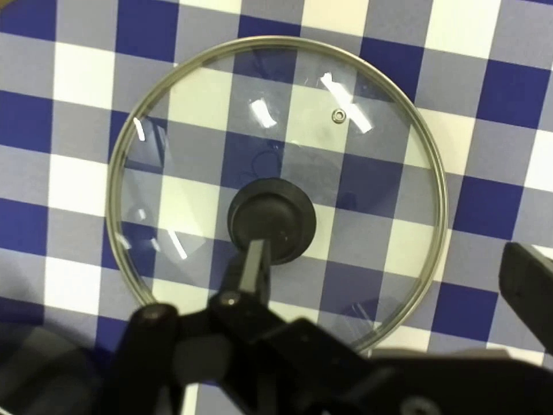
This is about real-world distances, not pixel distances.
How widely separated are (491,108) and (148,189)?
25.2 cm

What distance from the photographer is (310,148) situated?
0.986 feet

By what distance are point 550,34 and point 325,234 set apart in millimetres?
201

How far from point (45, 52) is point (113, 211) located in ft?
0.404

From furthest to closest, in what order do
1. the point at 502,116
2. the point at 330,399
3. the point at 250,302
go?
the point at 502,116, the point at 250,302, the point at 330,399

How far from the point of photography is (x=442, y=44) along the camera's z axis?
27.7 cm

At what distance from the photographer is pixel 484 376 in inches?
3.46

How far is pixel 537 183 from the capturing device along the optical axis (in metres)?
0.283

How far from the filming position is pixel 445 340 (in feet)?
1.020

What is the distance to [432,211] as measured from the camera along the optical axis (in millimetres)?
296

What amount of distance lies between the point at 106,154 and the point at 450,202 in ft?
0.835

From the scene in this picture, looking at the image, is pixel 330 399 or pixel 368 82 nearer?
pixel 330 399

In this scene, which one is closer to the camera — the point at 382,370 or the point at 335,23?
the point at 382,370

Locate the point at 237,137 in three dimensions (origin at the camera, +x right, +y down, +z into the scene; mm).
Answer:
(-28, -50, 307)

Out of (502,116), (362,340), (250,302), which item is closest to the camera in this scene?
(250,302)

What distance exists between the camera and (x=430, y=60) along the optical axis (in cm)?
28.0

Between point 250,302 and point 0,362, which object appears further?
point 0,362

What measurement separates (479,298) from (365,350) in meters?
0.093

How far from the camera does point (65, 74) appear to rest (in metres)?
0.318

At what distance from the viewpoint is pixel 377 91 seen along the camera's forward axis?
28.7 cm

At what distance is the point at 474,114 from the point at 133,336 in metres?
0.264

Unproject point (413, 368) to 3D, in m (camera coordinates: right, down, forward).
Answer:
(0.030, 0.035, 0.089)

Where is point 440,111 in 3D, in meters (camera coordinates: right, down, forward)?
(0.113, -0.066, 0.284)
